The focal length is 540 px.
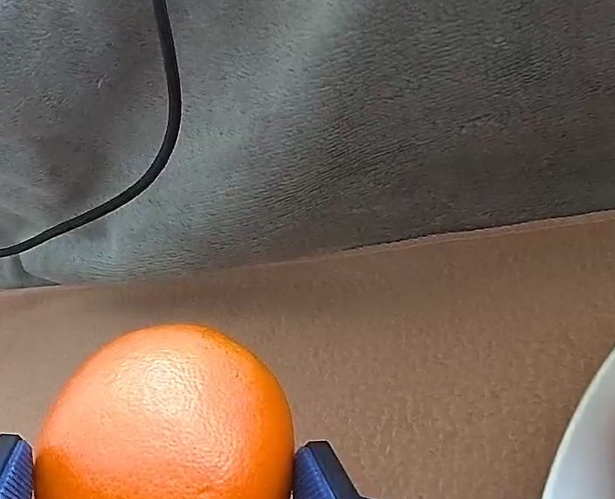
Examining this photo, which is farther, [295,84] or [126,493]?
[295,84]

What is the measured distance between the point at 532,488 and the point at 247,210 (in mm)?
141

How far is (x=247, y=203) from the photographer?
19.4 centimetres

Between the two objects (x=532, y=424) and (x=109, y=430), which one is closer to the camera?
(x=109, y=430)

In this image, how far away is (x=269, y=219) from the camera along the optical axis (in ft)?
0.662

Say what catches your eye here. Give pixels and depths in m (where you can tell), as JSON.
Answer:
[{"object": "black cable", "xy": [162, 25]}, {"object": "white flowered plate", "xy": [587, 458], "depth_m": 0.133}, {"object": "grey blanket", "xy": [413, 24], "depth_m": 0.133}, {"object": "large orange", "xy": [165, 458], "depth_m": 0.094}]

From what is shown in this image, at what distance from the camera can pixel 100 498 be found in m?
0.091

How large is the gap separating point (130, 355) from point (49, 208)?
16.5 centimetres

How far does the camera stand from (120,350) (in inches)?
4.47

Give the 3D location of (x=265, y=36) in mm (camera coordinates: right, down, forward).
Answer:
(-10, -64, 152)

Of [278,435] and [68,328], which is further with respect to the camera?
[68,328]

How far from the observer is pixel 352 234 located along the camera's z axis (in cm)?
21.5

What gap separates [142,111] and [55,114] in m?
0.036

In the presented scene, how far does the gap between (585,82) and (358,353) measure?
134 millimetres

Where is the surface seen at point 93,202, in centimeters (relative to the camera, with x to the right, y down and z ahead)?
(-9.9, -2.3, 23.6)

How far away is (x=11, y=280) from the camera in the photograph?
0.320 metres

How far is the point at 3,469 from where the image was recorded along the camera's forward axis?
8.5 centimetres

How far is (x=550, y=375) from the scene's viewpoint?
0.176 metres
